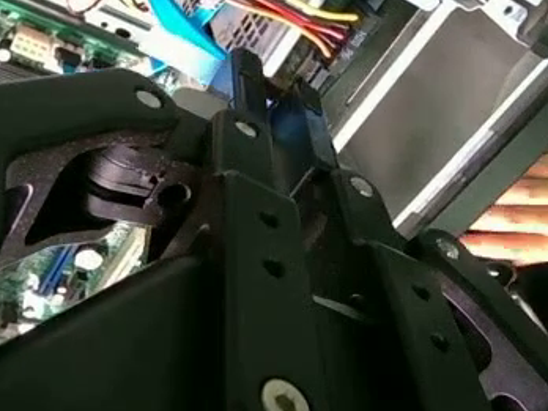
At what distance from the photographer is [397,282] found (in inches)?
3.81

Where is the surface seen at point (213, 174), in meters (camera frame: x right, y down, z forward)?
(-0.010, -0.005, 0.106)

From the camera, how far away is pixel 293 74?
22.0 centimetres

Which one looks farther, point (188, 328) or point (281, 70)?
point (281, 70)

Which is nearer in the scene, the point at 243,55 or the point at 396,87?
the point at 243,55

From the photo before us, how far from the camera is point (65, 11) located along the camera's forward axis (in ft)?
1.05

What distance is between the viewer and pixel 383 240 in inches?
4.70

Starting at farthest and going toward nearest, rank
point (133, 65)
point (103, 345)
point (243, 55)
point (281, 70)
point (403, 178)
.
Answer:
point (133, 65) → point (403, 178) → point (281, 70) → point (243, 55) → point (103, 345)

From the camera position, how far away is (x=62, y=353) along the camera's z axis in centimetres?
6.8

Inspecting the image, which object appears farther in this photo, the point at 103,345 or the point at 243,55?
the point at 243,55

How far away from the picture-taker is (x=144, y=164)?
0.11 metres

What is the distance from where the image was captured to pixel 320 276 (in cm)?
11.5

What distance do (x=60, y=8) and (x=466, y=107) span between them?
212 millimetres

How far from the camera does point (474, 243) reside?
497mm

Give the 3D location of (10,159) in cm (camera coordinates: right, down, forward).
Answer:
(-3.5, -0.6, 8.0)

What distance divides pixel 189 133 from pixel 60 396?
63mm

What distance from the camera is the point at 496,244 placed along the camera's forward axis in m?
0.49

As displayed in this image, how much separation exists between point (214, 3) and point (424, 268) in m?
0.11

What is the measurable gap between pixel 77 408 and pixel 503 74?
0.23 metres

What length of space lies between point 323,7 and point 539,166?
0.33 metres

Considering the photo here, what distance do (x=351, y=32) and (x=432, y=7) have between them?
0.086 feet

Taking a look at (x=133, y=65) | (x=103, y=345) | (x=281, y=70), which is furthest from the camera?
(x=133, y=65)

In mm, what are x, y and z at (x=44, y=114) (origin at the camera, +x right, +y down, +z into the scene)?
(-34, -14, 90)
